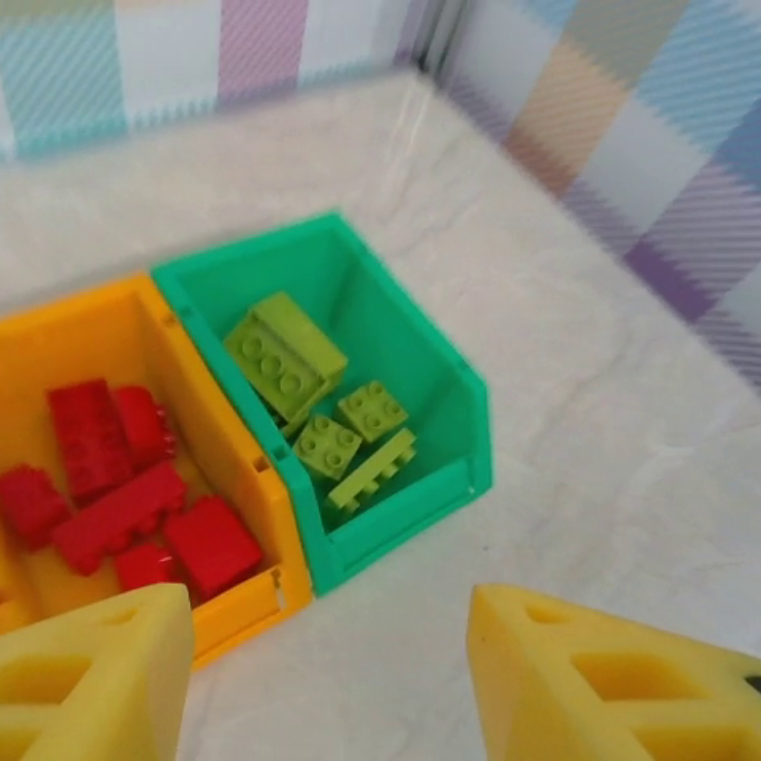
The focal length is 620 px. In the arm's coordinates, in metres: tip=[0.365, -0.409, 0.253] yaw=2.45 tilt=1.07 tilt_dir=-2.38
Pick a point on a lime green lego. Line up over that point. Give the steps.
Lime green lego: pixel (325, 444)
Spot straight below the gripper: (218, 747)
Offset right in the image ~ 0.044 m
Offset up in the image ~ 0.147 m
Image right, in the arm's axes = (cos(yaw), sin(yaw)) = (cos(2.45), sin(2.45)) = (-0.770, 0.638)
Image up, in the arm's axes = (-sin(yaw), cos(yaw)) = (-0.638, -0.770)
Move = offset right * image right + offset up * image up = 0.044 * (-0.770, 0.638) + 0.147 * (-0.638, -0.770) = (-0.128, -0.085) m
Goal = tip + move = (0.365, -0.409) + (-0.128, -0.085) = (0.237, -0.494) m
Length of the move = sqrt((-0.128)**2 + (-0.085)**2) = 0.154 m
Lined up before moving (within 0.02 m)? 0.154 >= 0.02, so no
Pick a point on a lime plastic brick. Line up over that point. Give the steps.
Lime plastic brick: pixel (382, 466)
Spot straight below the gripper: (218, 747)
Offset right in the image ~ 0.073 m
Offset up in the image ~ 0.131 m
Image right, in the arm's axes = (cos(yaw), sin(yaw)) = (cos(2.45), sin(2.45)) = (-0.770, 0.638)
Image up, in the arm's axes = (-sin(yaw), cos(yaw)) = (-0.638, -0.770)
Move = offset right * image right + offset up * image up = 0.073 * (-0.770, 0.638) + 0.131 * (-0.638, -0.770) = (-0.140, -0.054) m
Goal = tip + move = (0.365, -0.409) + (-0.140, -0.054) = (0.225, -0.463) m
Length of the move = sqrt((-0.140)**2 + (-0.054)**2) = 0.150 m
Lined up before moving (within 0.02 m)? 0.150 >= 0.02, so no
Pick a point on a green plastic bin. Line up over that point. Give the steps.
Green plastic bin: pixel (314, 260)
Spot straight below the gripper: (218, 747)
Offset right in the image ~ 0.029 m
Offset up in the image ~ 0.249 m
Image right, in the arm's axes = (cos(yaw), sin(yaw)) = (cos(2.45), sin(2.45)) = (-0.770, 0.638)
Image up, in the arm's axes = (-sin(yaw), cos(yaw)) = (-0.638, -0.770)
Move = offset right * image right + offset up * image up = 0.029 * (-0.770, 0.638) + 0.249 * (-0.638, -0.770) = (-0.181, -0.173) m
Goal = tip + move = (0.365, -0.409) + (-0.181, -0.173) = (0.184, -0.582) m
Length of the move = sqrt((-0.181)**2 + (-0.173)**2) = 0.250 m
Lined up before moving (within 0.02 m)? 0.250 >= 0.02, so no
